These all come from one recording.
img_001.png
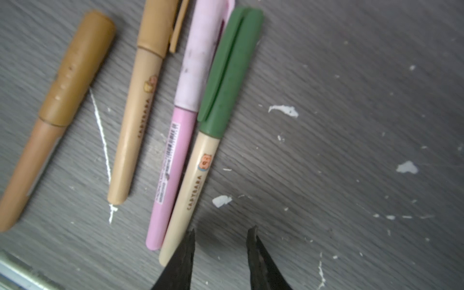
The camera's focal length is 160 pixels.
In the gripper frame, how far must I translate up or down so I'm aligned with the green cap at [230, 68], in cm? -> up by 8.4
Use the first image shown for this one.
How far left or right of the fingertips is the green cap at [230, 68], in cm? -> right by 0.5
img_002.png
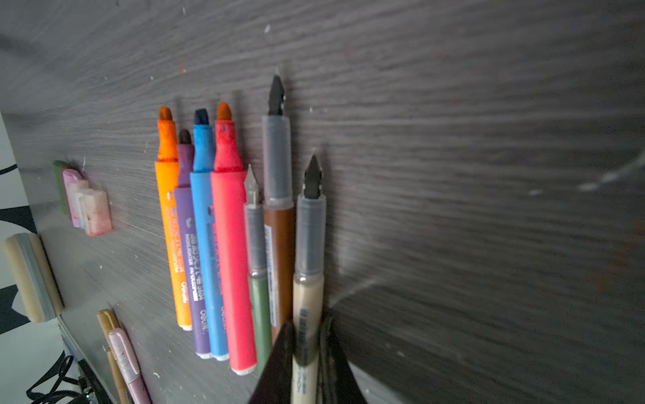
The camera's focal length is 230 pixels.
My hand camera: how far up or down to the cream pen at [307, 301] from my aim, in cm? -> up by 1.9
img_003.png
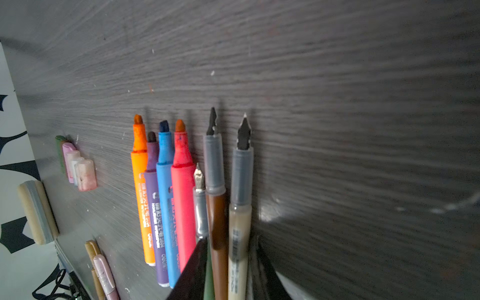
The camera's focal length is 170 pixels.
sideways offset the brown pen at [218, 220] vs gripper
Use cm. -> left by 0.5
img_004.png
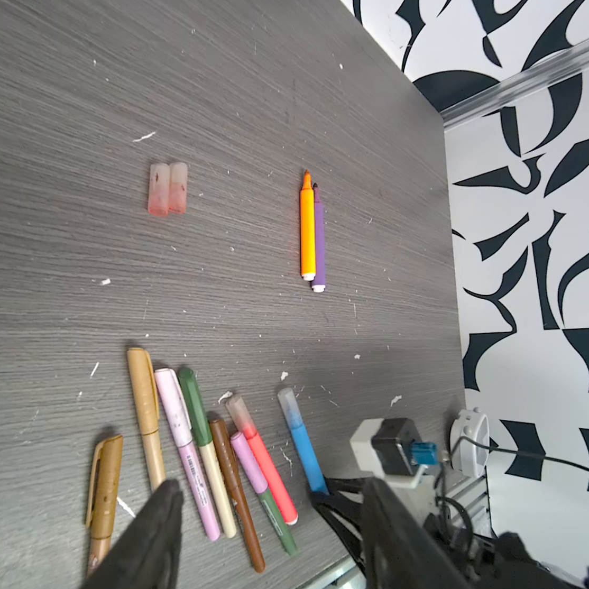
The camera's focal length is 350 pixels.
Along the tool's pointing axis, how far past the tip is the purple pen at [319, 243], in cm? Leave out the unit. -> 33.1
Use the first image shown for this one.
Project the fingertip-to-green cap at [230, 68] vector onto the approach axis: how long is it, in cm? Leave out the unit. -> 2.0
